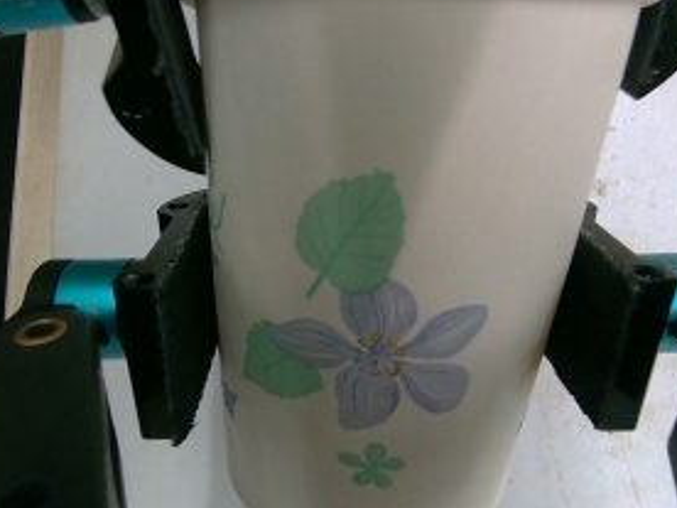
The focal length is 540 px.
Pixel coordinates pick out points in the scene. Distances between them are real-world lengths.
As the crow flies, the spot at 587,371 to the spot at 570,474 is 10.5 cm.
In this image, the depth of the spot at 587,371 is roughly 7.2 cm.
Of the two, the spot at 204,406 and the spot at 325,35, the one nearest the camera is the spot at 325,35.
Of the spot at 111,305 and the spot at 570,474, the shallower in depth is the spot at 111,305.
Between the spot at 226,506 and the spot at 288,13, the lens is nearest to the spot at 288,13.
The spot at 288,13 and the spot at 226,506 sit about 13.1 cm from each other.
